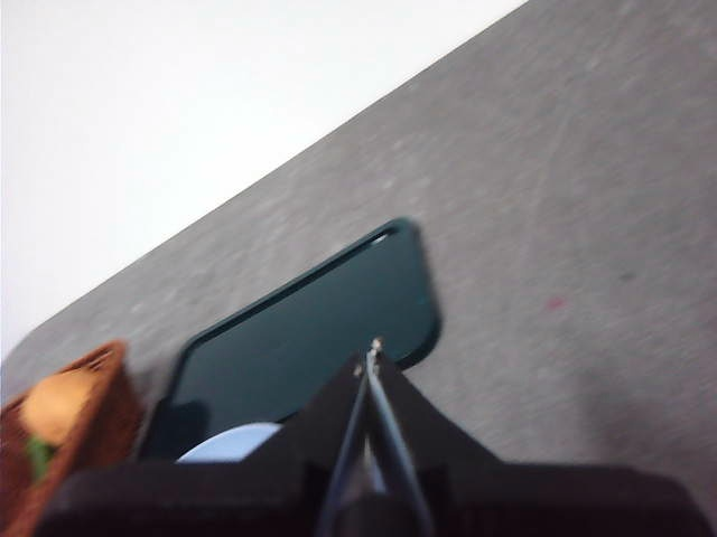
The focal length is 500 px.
To line the gripper up with the rough woven wicker basket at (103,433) in its own frame, it must move 7.6 inches down.
